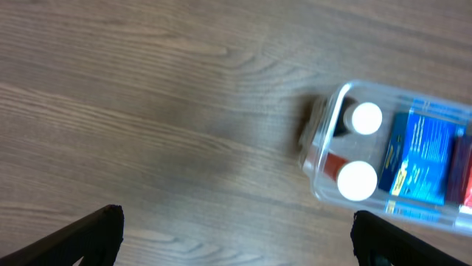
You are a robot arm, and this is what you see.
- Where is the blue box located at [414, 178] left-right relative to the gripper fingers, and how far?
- 23.6cm right
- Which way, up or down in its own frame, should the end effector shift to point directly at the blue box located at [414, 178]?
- down
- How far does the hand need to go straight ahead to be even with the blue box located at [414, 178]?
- 18.7cm
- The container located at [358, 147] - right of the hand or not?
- yes
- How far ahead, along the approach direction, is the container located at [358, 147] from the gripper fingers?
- 23.6cm
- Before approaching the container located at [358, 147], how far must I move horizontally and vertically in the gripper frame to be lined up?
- 17.7cm right / 10.0cm down
